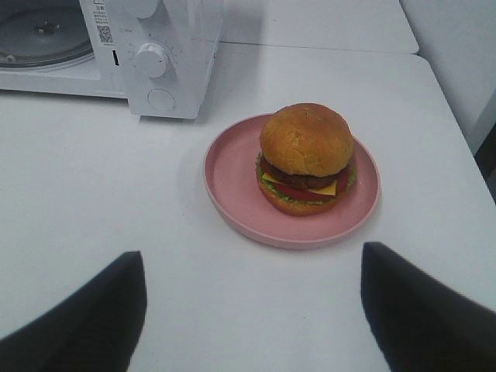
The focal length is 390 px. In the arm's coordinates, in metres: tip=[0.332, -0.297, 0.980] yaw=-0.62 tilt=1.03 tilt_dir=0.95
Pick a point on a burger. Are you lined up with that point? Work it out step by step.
Burger: at (306, 159)
Spot straight below the gripper: below the picture
Error right in the picture ≈ 0.065 m
Error up in the picture ≈ 0.203 m
Picture right, in the arm's axes = (cos(yaw), sin(yaw)) = (cos(-0.62), sin(-0.62)) = (0.814, -0.581)
Picture up, in the arm's axes = (-sin(yaw), cos(yaw)) = (0.581, 0.814)
Move = error right · picture right + error up · picture up = 0.065 · (0.814, -0.581) + 0.203 · (0.581, 0.814) = (0.171, 0.127) m
Target = tip + move = (0.332, -0.297) + (0.171, 0.127) = (0.503, -0.170) m
Length of the move = √(0.171² + 0.127²) = 0.213 m
Lined up (within 0.02 m)? 0.213 ≥ 0.02, so no
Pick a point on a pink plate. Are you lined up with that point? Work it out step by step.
Pink plate: at (229, 174)
Spot straight below the gripper: below the picture
Error right in the picture ≈ -0.016 m
Error up in the picture ≈ 0.244 m
Picture right, in the arm's axes = (cos(yaw), sin(yaw)) = (cos(-0.62), sin(-0.62)) = (0.814, -0.581)
Picture up, in the arm's axes = (-sin(yaw), cos(yaw)) = (0.581, 0.814)
Move = error right · picture right + error up · picture up = -0.016 · (0.814, -0.581) + 0.244 · (0.581, 0.814) = (0.129, 0.208) m
Target = tip + move = (0.332, -0.297) + (0.129, 0.208) = (0.461, -0.089) m
Length of the move = √(0.129² + 0.208²) = 0.245 m
Lined up (within 0.02 m)? 0.245 ≥ 0.02, so no
